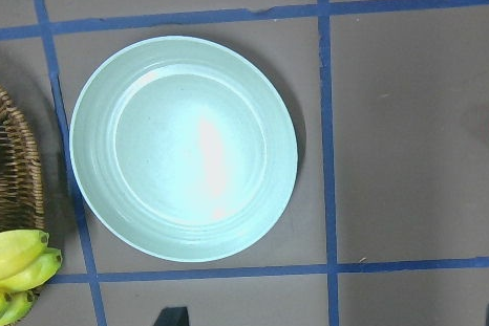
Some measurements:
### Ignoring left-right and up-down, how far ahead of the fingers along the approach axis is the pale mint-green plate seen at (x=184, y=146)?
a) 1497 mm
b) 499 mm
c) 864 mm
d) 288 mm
d)

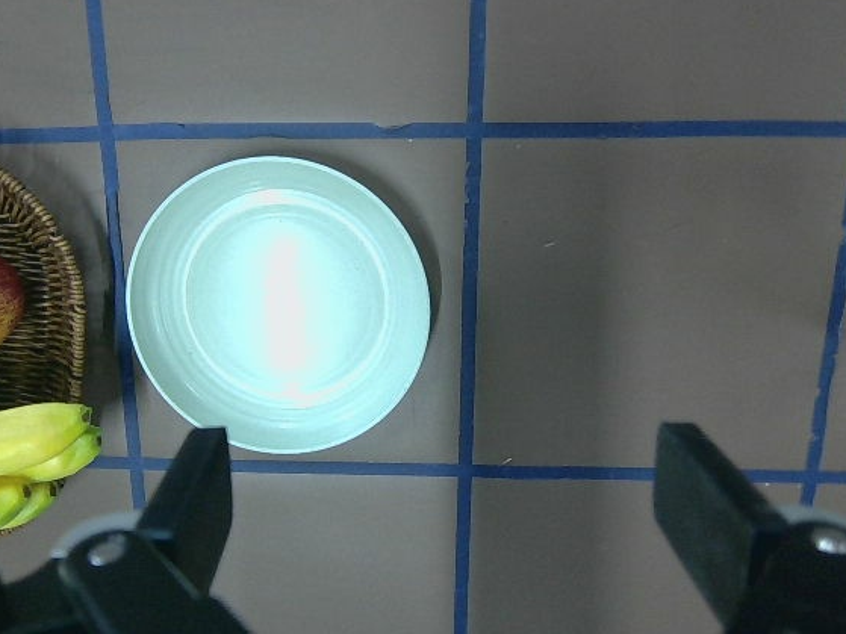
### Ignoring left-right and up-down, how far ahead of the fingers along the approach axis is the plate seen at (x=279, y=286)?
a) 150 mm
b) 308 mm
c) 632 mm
b)

